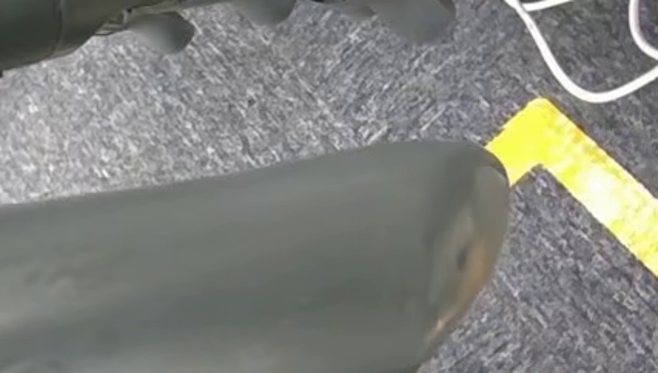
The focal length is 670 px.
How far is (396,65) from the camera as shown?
0.687 m

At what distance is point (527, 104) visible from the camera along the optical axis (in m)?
0.630

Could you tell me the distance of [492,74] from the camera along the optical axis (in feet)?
2.135

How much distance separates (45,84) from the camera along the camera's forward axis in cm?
86.6

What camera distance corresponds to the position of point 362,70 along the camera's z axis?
701 millimetres

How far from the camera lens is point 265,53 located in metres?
0.747

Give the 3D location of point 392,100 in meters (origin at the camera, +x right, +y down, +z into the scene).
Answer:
(0.061, -0.086, 0.684)

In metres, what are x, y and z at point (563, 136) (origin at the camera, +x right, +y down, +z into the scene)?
(0.203, -0.044, 0.610)

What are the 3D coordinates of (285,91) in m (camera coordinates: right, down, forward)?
(-0.049, -0.103, 0.730)

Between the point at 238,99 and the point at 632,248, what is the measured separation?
0.421 meters

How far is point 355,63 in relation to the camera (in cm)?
70.5

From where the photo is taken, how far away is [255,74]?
2.451 ft

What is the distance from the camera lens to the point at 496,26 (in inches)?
25.80
